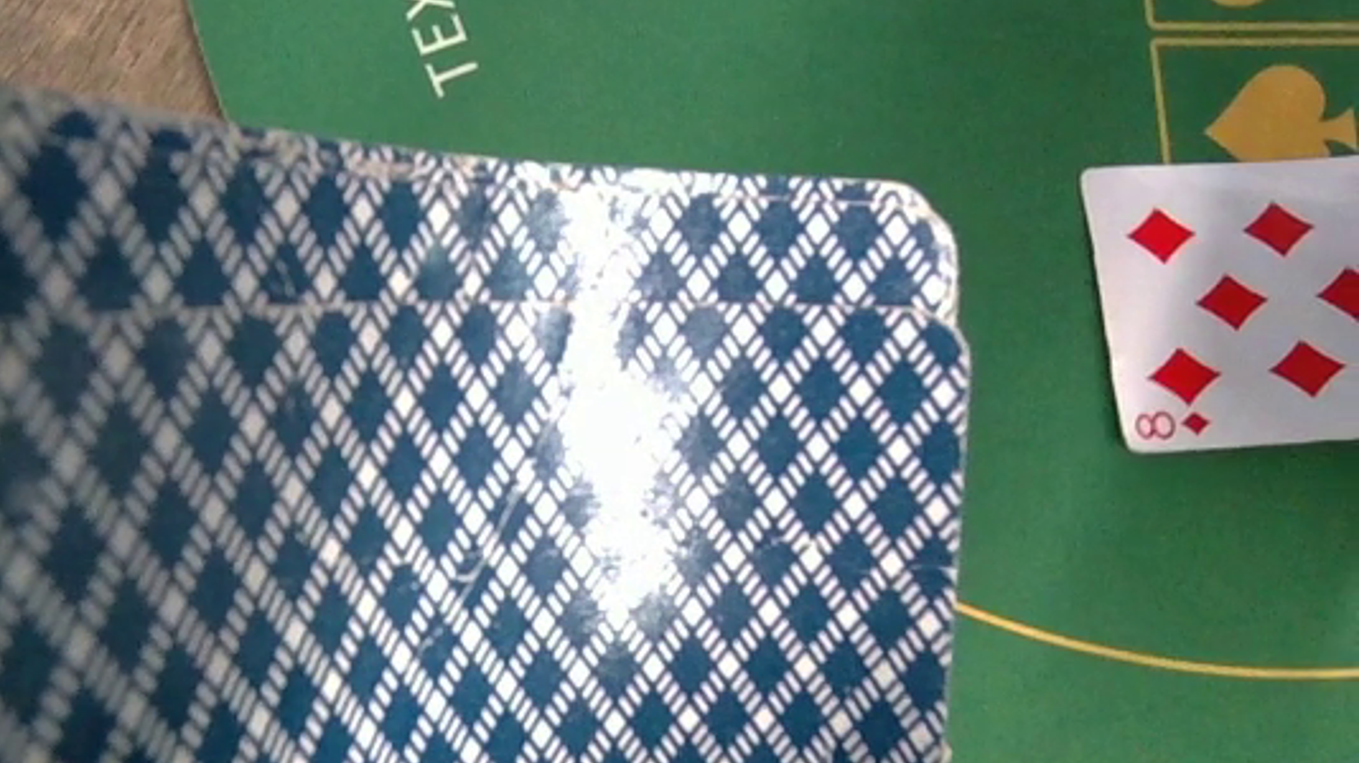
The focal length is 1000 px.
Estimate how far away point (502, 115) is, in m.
0.21
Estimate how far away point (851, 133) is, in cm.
21.3
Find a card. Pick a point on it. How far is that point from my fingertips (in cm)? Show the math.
Where the fingertips would meet: at (561, 738), depth ≈ 9.5 cm
Card: at (1225, 265), depth ≈ 21.4 cm
Ahead = object depth - fingertip depth = 21.4 - 9.5 = 11.9 cm
Right of the fingertips ≈ 14.5 cm
Down from the fingertips ≈ -5.8 cm
Distance = √(ahead² + right² + down²) = √(11.9² + 14.5² + (-5.8)²) = 19.6 cm
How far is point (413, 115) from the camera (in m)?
0.21
